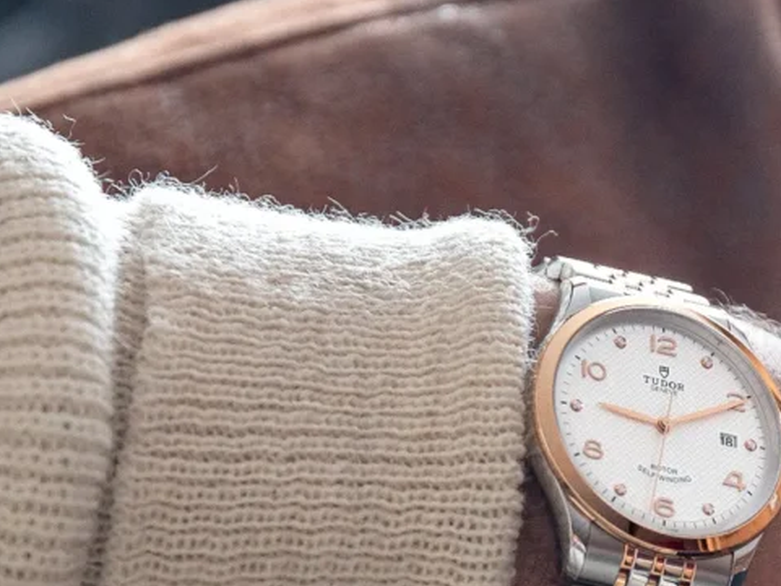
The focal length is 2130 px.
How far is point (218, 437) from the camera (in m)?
0.278
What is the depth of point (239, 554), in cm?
27.9
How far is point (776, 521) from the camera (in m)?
0.306
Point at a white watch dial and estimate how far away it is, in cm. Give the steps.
Pixel: (668, 422)
Edges: (578, 333), (757, 512)
Size in pixels = √((757 - 578)² + (512 - 333)²) = 253 px
True size ≈ 3.6 cm
Distance = focal length × true size / size in pixels = 2130 × 3.6 / 253 = 30.3 cm
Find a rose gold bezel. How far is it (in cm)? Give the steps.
Pixel: (577, 479)
Edges: (544, 346), (762, 531)
Size in pixels = √((762 - 544)² + (531 - 346)²) = 286 px
True size ≈ 3.9 cm
Distance = focal length × true size / size in pixels = 2130 × 3.9 / 286 = 29.0 cm
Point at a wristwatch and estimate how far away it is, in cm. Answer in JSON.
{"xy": [645, 482], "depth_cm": 29.7}
